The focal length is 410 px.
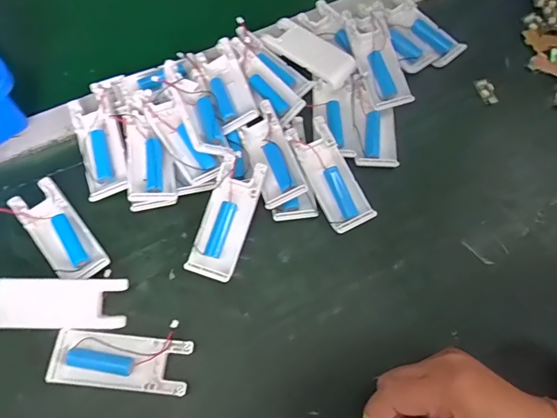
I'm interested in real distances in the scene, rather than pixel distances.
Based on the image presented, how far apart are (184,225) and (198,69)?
0.162 metres

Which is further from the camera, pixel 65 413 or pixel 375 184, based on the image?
pixel 375 184

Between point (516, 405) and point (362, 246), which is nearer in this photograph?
point (516, 405)

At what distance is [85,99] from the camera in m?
0.409

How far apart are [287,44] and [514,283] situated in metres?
0.313

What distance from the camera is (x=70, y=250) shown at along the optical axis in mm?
347

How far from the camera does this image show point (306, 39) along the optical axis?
0.425 m

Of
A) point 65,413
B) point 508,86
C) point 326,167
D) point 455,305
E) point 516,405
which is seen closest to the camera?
point 516,405

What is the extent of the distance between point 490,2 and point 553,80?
118 mm

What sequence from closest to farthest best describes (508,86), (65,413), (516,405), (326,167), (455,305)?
(516,405), (65,413), (455,305), (326,167), (508,86)

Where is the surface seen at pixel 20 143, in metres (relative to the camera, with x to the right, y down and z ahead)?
(-0.250, -0.064, 0.398)

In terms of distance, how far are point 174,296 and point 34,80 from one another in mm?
635

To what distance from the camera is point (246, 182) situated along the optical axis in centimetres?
35.9

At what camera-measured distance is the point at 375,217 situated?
1.208 ft

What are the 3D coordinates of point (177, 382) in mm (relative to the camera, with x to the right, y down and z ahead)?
(-77, 133, 315)

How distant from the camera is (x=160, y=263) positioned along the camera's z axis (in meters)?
0.358

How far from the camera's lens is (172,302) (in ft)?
1.128

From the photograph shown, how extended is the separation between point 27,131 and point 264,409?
33.8cm

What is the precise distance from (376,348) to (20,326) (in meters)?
0.286

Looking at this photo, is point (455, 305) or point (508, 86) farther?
point (508, 86)

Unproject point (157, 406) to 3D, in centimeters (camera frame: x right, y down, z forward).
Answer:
(-9.2, 15.0, 31.3)

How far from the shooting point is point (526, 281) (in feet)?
1.158

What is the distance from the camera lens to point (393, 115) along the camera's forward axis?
0.409 metres
